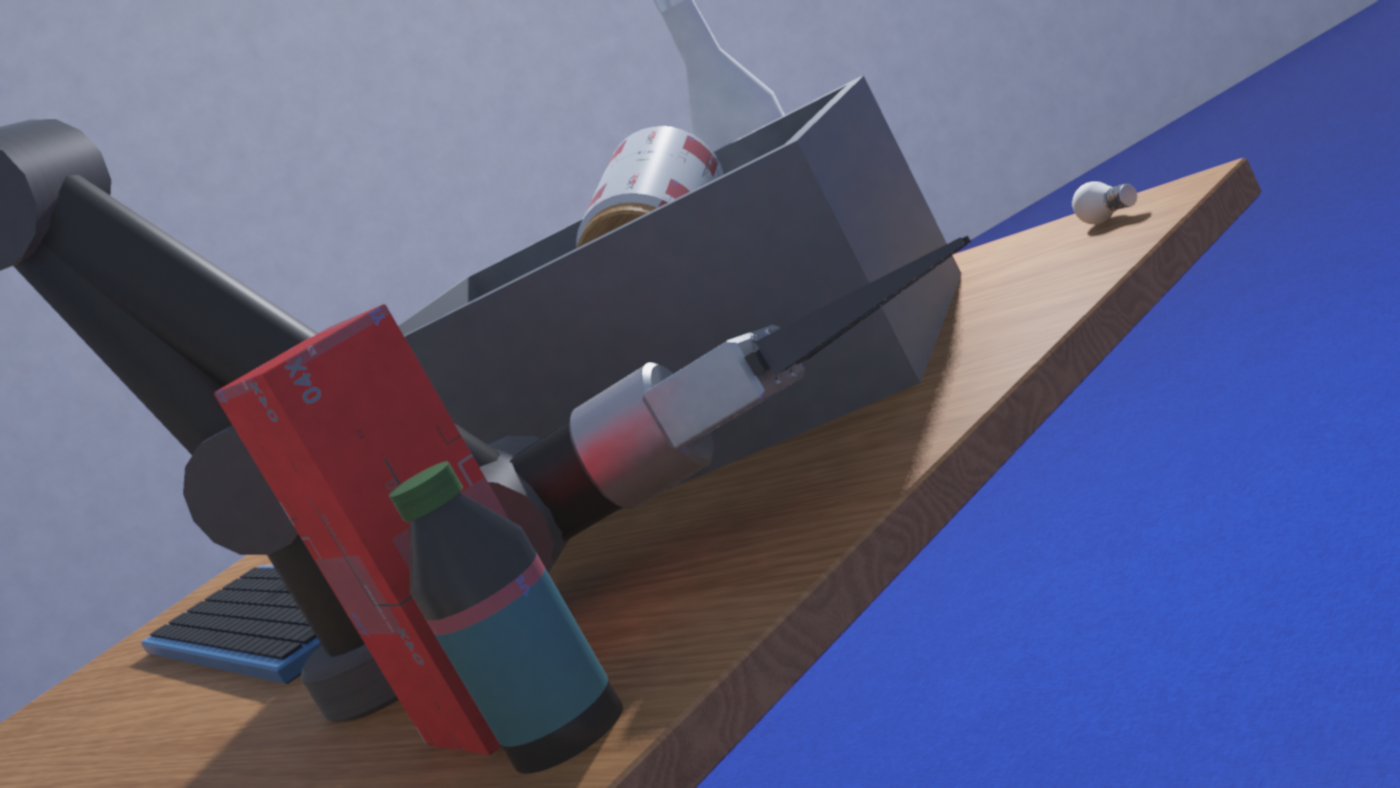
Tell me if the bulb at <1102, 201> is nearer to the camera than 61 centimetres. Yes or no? no
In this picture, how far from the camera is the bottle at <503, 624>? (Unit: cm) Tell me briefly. 70.1 centimetres from the camera.
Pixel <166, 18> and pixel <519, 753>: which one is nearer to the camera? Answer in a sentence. That would be pixel <519, 753>.
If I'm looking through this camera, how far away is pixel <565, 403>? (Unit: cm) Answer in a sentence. I'd say 107.2 centimetres.
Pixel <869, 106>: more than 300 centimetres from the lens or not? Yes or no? no
